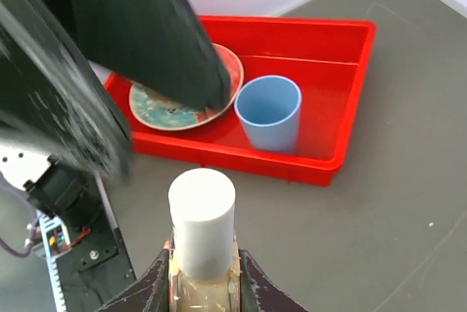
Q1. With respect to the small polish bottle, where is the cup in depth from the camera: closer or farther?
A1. farther

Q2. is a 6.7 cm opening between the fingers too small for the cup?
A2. yes

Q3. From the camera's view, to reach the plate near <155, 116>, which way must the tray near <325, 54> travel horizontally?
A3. left

